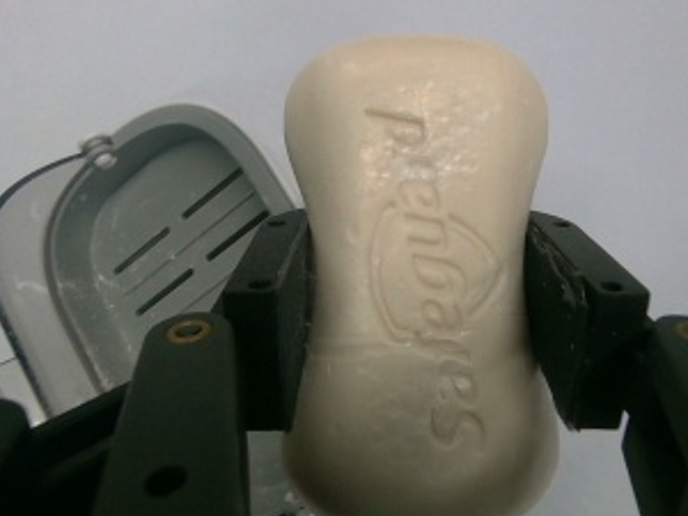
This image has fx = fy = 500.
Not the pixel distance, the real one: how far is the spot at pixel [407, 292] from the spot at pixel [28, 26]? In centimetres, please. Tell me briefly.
The distance of the spot at pixel [407, 292] from the spot at pixel [28, 26] is about 22.6cm.
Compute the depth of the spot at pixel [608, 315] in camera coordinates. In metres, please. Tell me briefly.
In camera coordinates, the spot at pixel [608, 315] has a depth of 0.068m.
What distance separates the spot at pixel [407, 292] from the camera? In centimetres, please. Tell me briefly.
The z-distance from the camera to the spot at pixel [407, 292] is 7.9cm.
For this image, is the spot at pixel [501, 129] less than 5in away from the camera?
Yep.
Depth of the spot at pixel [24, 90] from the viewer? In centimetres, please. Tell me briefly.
The distance from the camera to the spot at pixel [24, 90] is 21.5cm.
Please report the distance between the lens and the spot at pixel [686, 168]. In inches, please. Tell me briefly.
From where the picture was taken, the spot at pixel [686, 168] is about 7.4in away.
